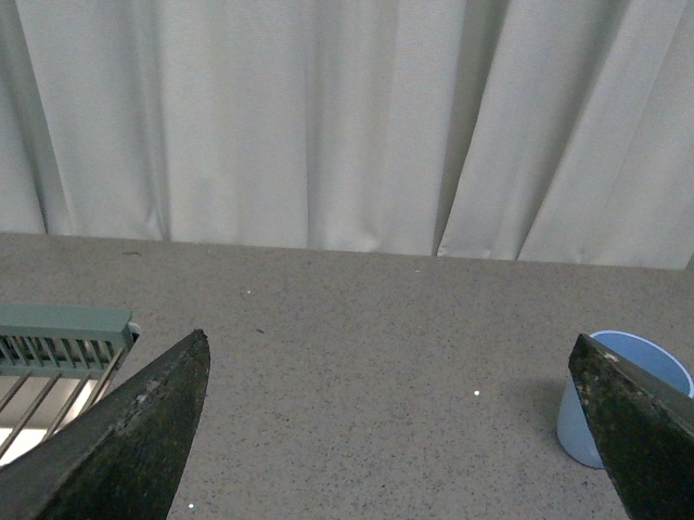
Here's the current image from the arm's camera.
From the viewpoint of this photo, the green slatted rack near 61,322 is 47.4 cm away.
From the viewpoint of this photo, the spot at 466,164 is 57.1 cm away.
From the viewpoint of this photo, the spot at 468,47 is 51.3 cm away.
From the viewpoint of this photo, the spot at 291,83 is 52.5 cm away.
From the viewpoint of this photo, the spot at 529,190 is 61.7 cm away.
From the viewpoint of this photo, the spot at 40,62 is 50.9 cm away.
